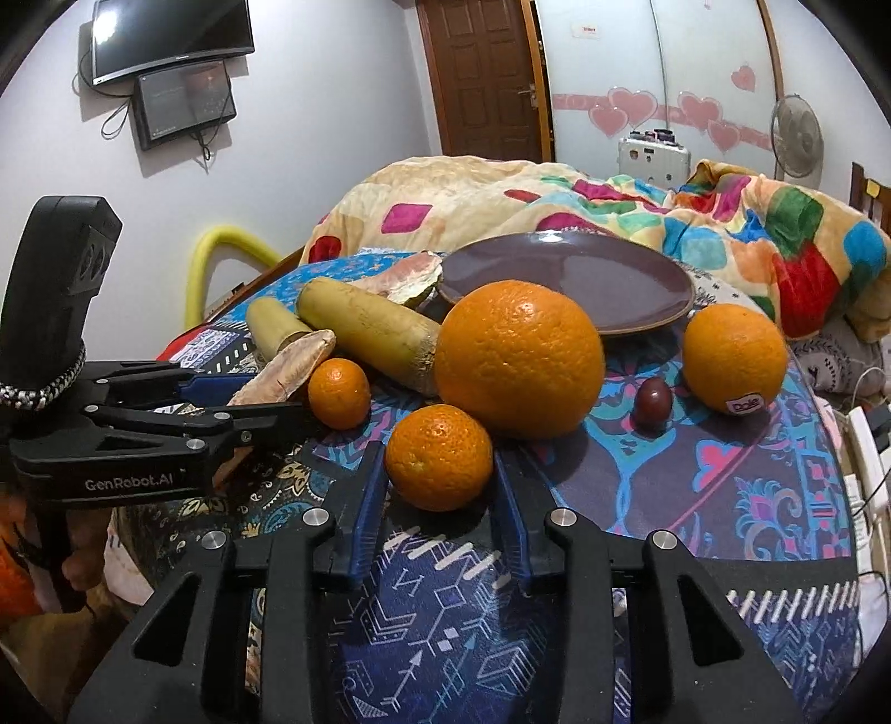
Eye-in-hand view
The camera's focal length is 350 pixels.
Operator: Would someone be mistaken to describe the larger orange near (518,360) as bigger than the dark fruit near (651,411)?
Robot: No
Operator: With a single light equally far from each, which of the dark fruit near (651,411) or the larger orange near (518,360) would shade a tinier patch of the surface behind it?
Robot: The dark fruit
Operator: Viewed from the camera, which direction does the small orange near (437,456) move if it trades places with the dark fruit near (651,411): right or left?
Robot: Right
